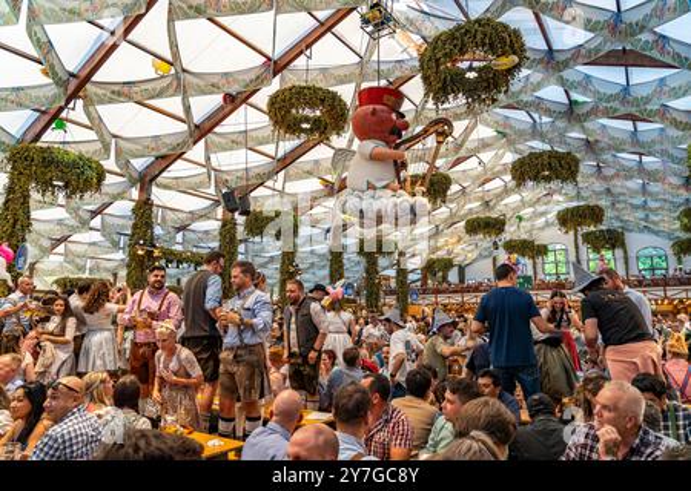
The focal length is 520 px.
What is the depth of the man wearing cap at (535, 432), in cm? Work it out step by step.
Edge pixels: (537, 393), (537, 460)
Physical size: about 28.6 cm
Size in the image = 460 - 393 = 67 px
Depth = focal length * physical size / size in the image = 520 * 28.6 / 67 = 222.0 cm
